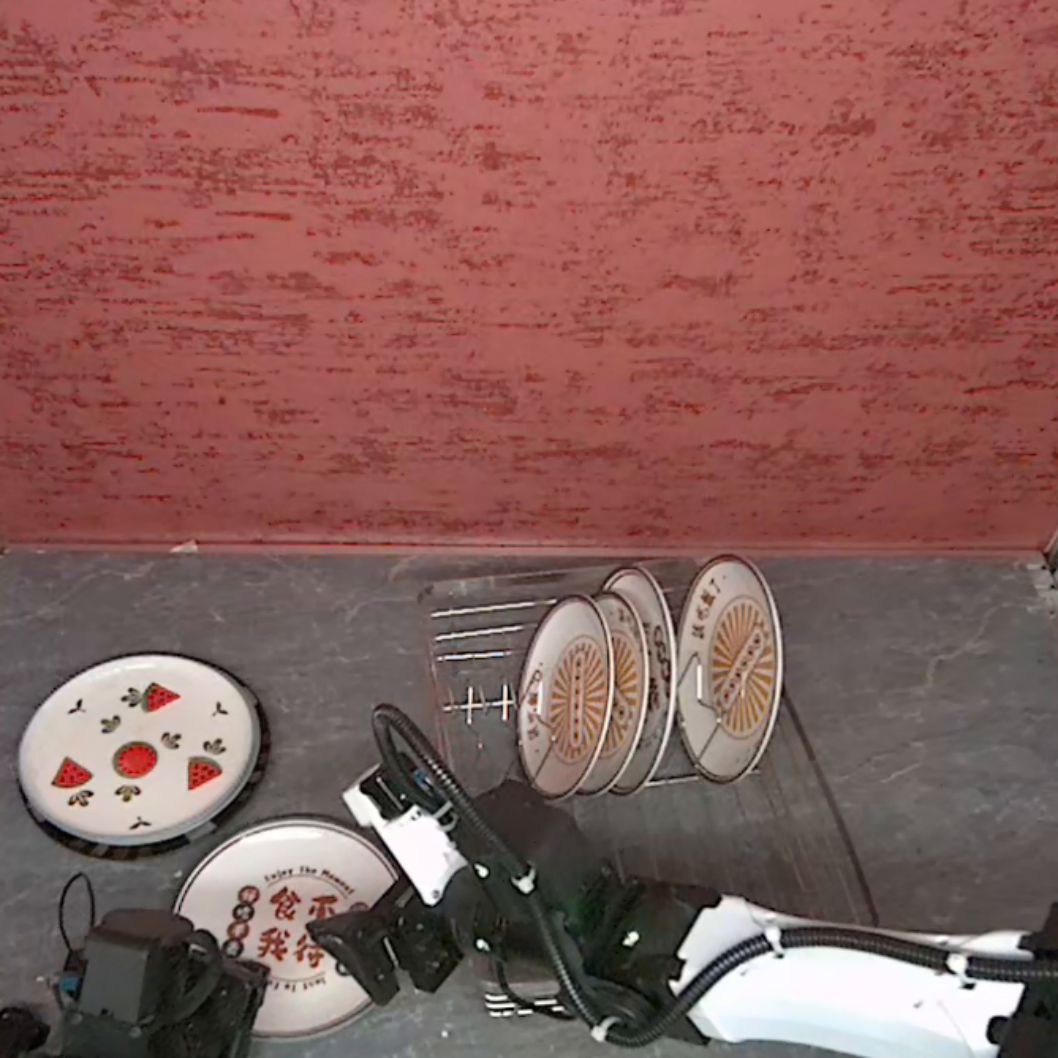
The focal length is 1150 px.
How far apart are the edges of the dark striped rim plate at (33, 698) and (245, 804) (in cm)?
23.1
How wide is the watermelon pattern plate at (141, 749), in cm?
22.1
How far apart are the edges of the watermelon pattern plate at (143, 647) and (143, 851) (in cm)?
21.3
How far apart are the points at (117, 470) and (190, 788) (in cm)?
38.8
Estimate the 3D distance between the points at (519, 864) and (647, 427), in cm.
65.2
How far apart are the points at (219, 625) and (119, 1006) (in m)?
0.558
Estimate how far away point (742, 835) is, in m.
1.021
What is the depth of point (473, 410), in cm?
113.6
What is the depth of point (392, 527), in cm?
126.5
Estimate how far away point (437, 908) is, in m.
0.734
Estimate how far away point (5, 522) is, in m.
1.269
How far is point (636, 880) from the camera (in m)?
0.690
